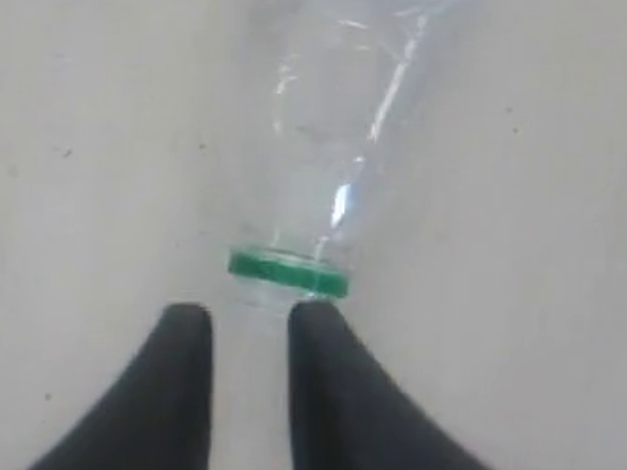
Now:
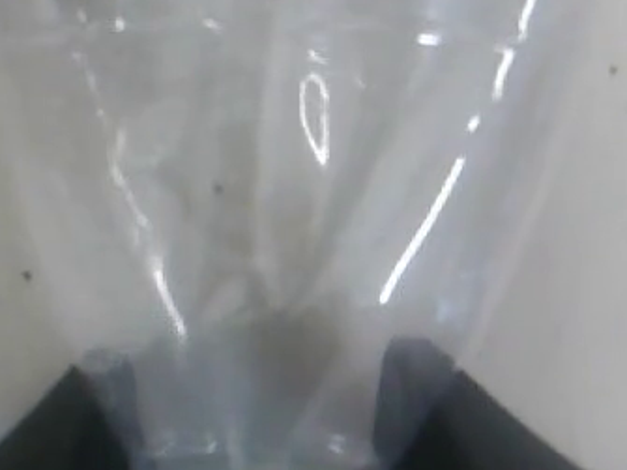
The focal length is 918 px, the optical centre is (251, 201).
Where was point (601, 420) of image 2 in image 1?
[469, 316]
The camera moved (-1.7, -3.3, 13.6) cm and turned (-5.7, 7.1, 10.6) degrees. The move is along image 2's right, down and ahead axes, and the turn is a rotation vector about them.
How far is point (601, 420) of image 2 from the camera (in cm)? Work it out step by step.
In image 1: (469, 316)
Lens distortion: small
With the camera's turn undone = (469, 316) rotated by (5.7, -7.1, -10.6) degrees = (360, 192)
Disparity in x = 360 − 601 = -241 px
Pixels from centre = 360 − 251 = 109 px
Depth = (focal length × move right − pixels from centre × move ahead) ÷ disparity = (918 × (-1.7) − 109 × 13.6) ÷ (-241) = (-1560.6 − 1482.4) ÷ (-241) = -3043 ÷ (-241) = 12.6 cm
